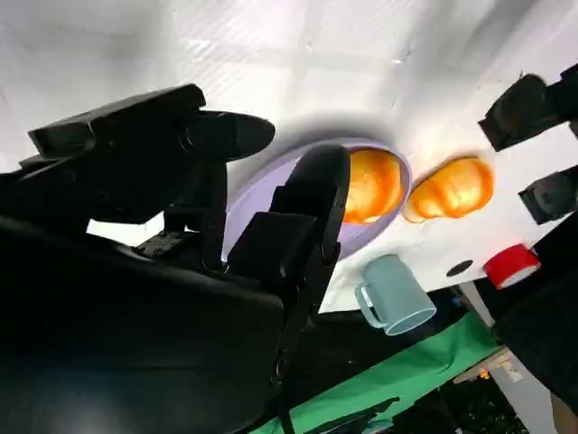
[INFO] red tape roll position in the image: 510,264
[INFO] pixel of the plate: 263,193
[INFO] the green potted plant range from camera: not in this picture
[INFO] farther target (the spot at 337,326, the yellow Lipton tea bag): no yellow Lipton tea bag in this image
